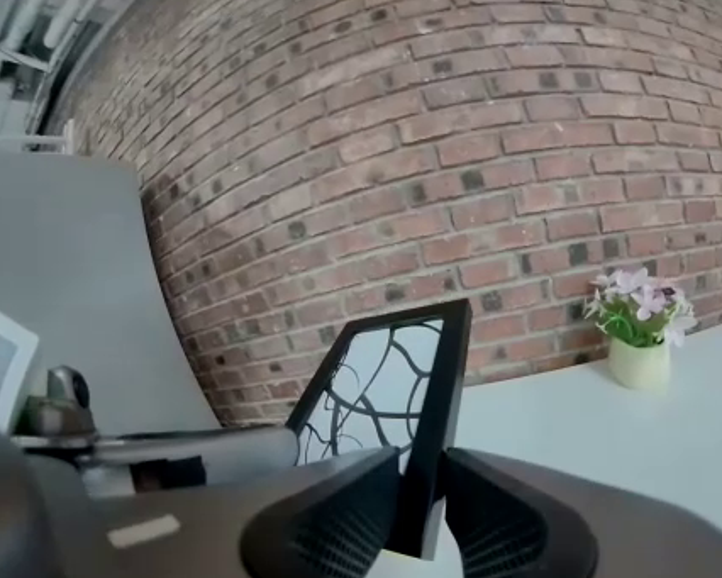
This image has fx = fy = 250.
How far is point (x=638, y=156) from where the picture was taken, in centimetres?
About 30.0 cm.
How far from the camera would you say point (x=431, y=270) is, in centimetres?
About 47.5 cm.
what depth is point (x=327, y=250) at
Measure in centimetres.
About 53.0 cm.
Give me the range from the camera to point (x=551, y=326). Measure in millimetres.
About 414 mm.
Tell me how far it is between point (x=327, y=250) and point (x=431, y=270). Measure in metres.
About 0.210 m.
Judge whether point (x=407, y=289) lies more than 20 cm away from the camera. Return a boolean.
True
